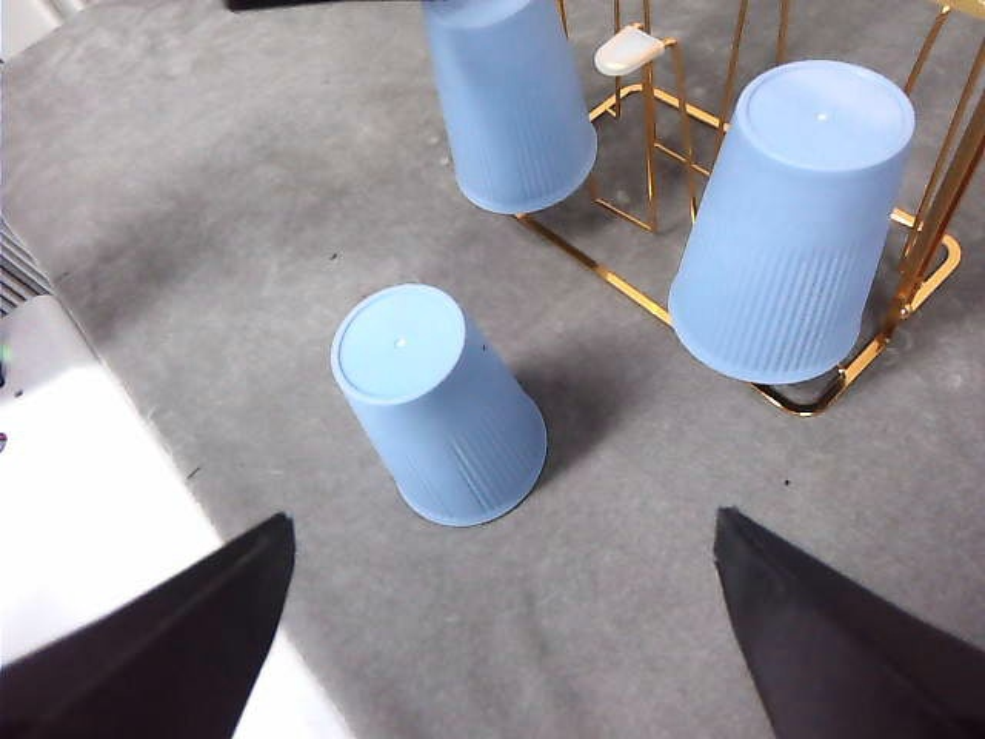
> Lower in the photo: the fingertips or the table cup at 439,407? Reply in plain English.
The fingertips are lower in the photo.
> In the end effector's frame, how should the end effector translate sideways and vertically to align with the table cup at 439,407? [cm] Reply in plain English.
The sideways and vertical offset from the gripper's axis to the table cup at 439,407 is 2.5 cm to the left and 3.7 cm down.
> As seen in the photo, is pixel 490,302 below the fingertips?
No.
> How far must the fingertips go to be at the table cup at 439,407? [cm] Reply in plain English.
The straight-line distance between the gripper tips and the table cup at 439,407 is 14.3 cm.
